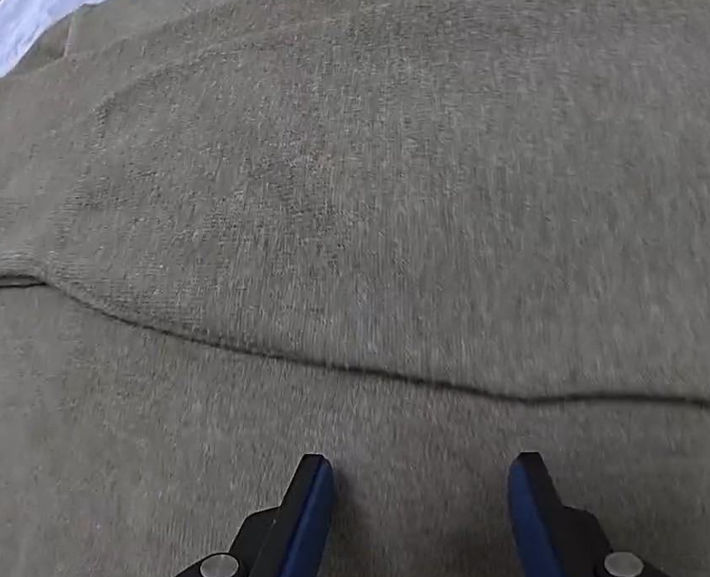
Determine whether the spot at pixel <242, 312> is positioned at a distance of less than 7 cm from the camera. Reply YES or NO.
=> NO
Depth of the spot at pixel <53, 506> from the viewer (cm)? Tell me briefly.
=> Somewhere near 15.2 cm.
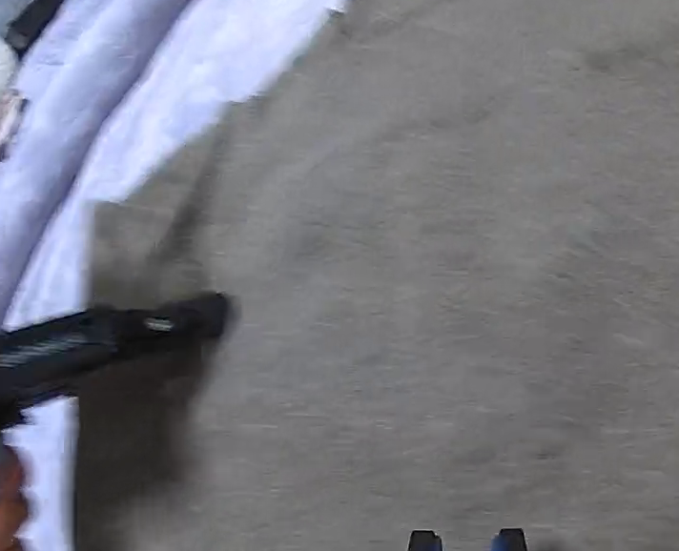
Determine whether the spot at pixel <522, 446> is positioned at a distance of less than 10 cm from the camera. Reply YES or NO.
=> NO
Depth of the spot at pixel <53, 63> from the viewer (cm)? Tell me briefly.
=> Somewhere near 100.7 cm.
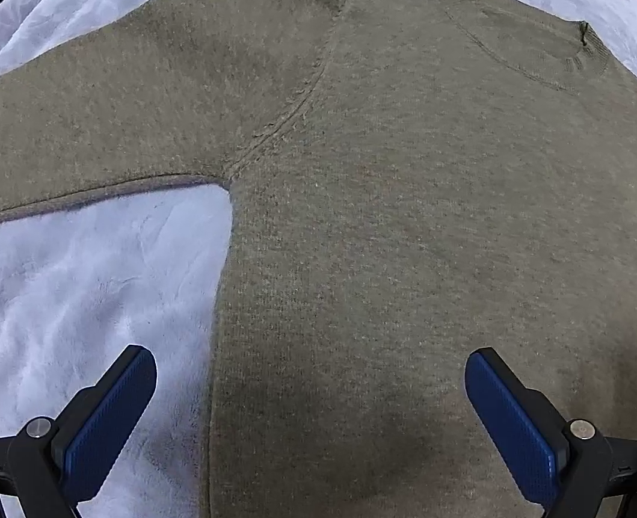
Determine whether the spot at pixel <569, 261> is positioned at a distance of less than 50 cm from the camera. Reply YES or NO.
=> YES
Depth of the spot at pixel <344, 420> from the viewer (cm)? Tell me briefly.
=> Somewhere near 18.3 cm.
